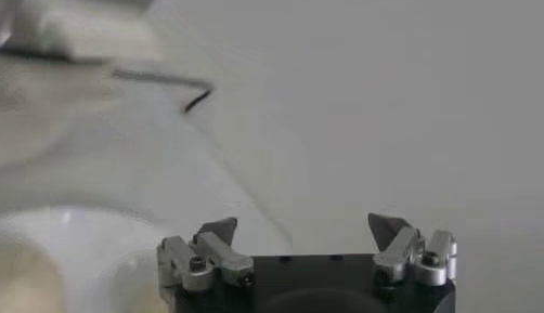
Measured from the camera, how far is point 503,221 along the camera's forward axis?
42.1 cm

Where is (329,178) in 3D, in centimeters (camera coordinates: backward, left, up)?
(-51.7, -8.5, -3.1)

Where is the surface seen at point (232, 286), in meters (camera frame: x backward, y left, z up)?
(-0.151, 0.016, -0.054)

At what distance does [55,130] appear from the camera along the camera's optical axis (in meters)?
0.42

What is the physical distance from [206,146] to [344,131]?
0.23 meters

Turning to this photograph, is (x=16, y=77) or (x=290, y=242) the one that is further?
(x=290, y=242)

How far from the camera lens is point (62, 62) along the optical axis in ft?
0.85

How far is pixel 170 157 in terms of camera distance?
514 mm

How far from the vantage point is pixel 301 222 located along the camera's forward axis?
0.56 m

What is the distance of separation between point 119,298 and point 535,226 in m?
0.46

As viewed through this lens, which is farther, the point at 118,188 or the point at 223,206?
the point at 223,206

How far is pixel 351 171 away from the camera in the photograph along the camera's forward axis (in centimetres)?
50.1

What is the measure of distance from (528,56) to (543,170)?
0.13m

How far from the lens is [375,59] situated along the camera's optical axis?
464mm

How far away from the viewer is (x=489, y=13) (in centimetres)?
39.3

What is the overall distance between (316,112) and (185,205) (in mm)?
221

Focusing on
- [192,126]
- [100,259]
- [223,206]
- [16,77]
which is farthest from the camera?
[192,126]

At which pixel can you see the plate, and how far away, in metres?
(87, 245), 0.338 metres
